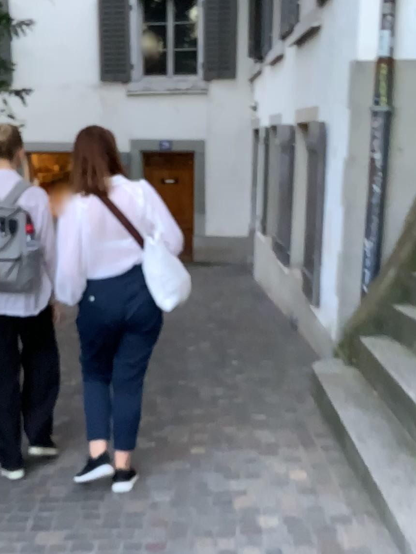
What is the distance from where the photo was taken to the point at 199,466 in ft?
12.9

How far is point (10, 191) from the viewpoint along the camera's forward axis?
11.9 ft

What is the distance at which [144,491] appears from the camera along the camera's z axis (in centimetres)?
363

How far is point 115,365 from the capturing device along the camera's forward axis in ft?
11.8

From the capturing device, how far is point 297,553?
117 inches

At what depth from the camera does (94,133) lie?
350cm

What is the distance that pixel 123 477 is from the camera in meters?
3.66

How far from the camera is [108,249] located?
11.3 feet

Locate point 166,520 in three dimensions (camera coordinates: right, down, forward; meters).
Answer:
(-0.18, 1.05, 3.30)

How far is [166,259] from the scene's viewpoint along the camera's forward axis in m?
3.44

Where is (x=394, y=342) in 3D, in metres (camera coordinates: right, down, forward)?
(1.16, 0.41, 4.92)
